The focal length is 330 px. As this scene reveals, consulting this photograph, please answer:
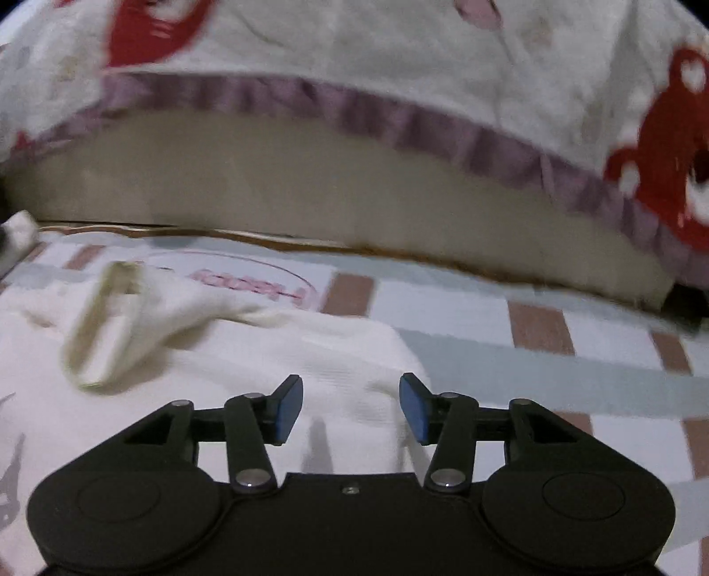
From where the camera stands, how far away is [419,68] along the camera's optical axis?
223 mm

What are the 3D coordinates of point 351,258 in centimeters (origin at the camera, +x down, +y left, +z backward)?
(-6.4, 0.1, -36.2)

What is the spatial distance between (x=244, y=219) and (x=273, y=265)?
0.09 meters

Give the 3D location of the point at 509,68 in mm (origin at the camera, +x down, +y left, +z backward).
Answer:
(-208, -132, -195)

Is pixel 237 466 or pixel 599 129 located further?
pixel 599 129

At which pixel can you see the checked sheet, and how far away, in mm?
[532,355], 262 mm

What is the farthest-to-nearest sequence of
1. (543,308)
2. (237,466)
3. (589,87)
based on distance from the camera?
(543,308)
(589,87)
(237,466)

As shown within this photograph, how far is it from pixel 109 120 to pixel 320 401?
0.50 m

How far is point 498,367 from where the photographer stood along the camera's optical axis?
0.835 feet

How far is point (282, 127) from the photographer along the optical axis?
0.30 m

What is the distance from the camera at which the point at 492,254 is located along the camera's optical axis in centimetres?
31.8

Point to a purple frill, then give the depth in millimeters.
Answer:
(399, 120), 263 millimeters

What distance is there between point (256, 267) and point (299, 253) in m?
0.05

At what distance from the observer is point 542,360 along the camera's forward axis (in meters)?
0.26

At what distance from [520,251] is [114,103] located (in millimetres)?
484

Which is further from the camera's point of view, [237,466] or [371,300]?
[371,300]

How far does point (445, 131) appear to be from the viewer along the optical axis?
0.846 feet

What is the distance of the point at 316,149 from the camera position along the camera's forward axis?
306 mm

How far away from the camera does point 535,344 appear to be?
10.67 inches
